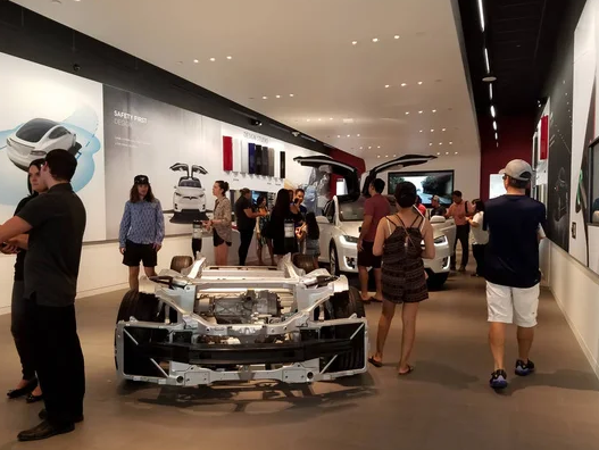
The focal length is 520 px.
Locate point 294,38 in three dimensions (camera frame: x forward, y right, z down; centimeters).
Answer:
(698, -6, -251)

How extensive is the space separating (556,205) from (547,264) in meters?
1.92

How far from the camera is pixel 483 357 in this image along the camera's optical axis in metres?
4.59

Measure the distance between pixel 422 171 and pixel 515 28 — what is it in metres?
15.4

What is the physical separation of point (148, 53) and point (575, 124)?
5853 mm

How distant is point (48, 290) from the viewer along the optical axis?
2.95 meters

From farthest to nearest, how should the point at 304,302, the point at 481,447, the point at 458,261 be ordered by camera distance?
the point at 458,261 > the point at 304,302 > the point at 481,447

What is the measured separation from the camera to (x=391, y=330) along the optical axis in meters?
5.56

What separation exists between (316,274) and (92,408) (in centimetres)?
175

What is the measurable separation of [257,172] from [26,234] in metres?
10.5

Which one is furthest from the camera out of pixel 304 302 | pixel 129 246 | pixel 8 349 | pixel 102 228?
pixel 102 228

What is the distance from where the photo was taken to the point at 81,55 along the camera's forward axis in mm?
7694

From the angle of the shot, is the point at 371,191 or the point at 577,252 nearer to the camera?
the point at 577,252

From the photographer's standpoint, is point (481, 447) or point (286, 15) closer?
point (481, 447)

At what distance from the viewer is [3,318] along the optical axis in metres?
6.09

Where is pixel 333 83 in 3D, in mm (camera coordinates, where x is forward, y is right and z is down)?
(9381, 611, -2545)

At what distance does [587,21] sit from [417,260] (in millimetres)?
3257

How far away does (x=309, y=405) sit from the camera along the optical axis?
136 inches

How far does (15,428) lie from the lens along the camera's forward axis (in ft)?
10.1

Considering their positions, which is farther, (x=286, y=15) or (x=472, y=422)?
(x=286, y=15)

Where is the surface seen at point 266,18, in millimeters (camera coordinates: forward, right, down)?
(6320, -402, -2509)

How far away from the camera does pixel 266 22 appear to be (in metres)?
6.43

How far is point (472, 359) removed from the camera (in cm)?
452
